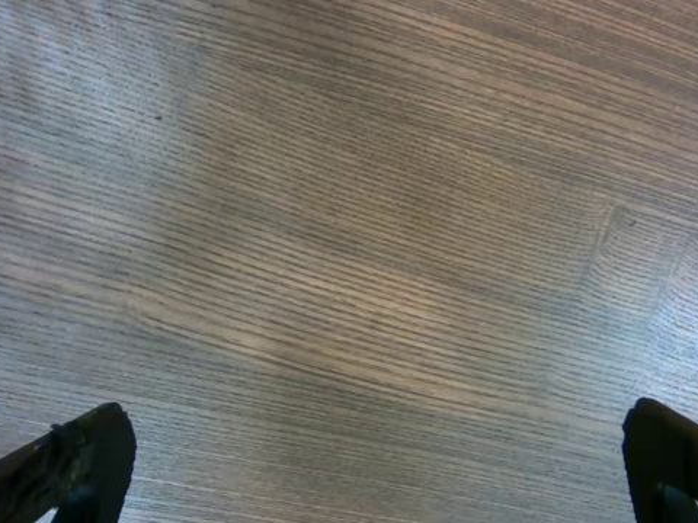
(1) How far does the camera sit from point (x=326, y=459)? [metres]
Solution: 0.188 metres or so.
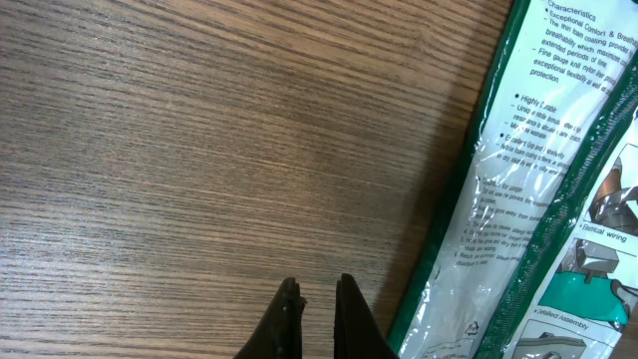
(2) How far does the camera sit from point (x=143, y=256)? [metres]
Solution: 0.121 metres or so.
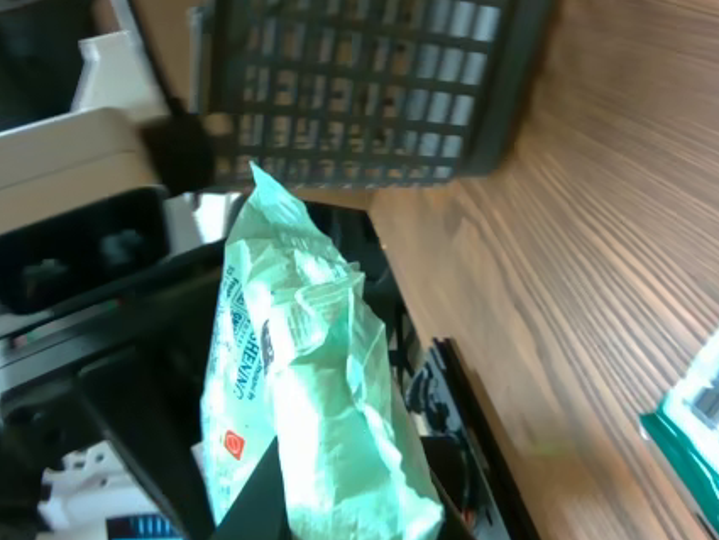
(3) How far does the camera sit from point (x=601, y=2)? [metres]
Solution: 0.385 metres or so.
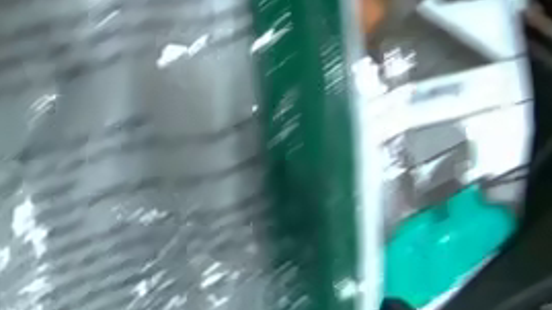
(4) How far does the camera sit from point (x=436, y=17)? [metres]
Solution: 0.133 metres or so.
